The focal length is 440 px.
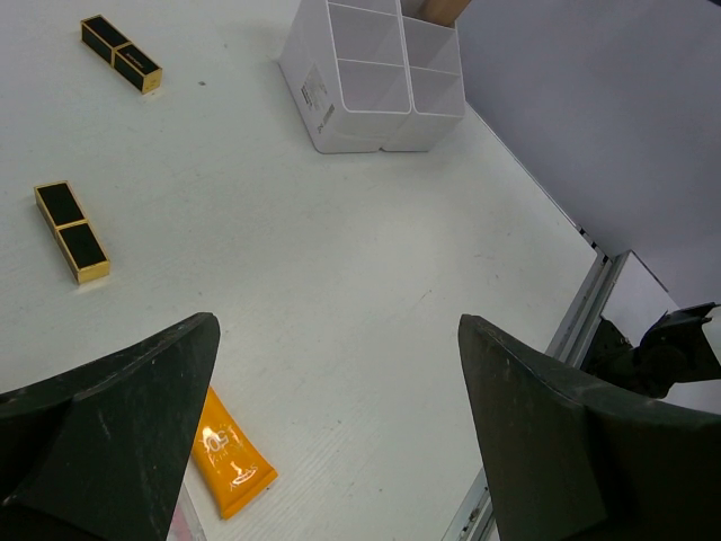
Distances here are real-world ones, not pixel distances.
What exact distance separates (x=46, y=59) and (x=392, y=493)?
484mm

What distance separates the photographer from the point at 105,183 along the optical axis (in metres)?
0.367

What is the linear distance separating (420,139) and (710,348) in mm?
385

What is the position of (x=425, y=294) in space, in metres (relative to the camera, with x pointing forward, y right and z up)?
(0.484, 0.080, -0.022)

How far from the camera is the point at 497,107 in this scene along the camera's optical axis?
74.0 cm

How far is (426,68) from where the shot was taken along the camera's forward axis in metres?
0.508

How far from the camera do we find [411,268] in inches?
19.30

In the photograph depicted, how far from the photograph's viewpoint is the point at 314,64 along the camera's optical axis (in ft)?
1.531

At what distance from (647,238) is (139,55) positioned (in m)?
0.755

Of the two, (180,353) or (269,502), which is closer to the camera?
(180,353)

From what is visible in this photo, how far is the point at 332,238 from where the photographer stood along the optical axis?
0.456 meters

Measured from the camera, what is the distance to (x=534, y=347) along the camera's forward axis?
53.1 cm

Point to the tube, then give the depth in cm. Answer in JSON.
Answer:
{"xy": [231, 457], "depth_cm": 30.9}

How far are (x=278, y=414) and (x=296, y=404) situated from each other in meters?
0.018

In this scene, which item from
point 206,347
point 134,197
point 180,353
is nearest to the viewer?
point 180,353

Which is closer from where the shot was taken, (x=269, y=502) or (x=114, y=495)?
(x=114, y=495)

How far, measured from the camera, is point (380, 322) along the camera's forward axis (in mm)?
439

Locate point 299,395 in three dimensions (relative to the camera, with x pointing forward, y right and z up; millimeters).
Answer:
(369, -44, -100)
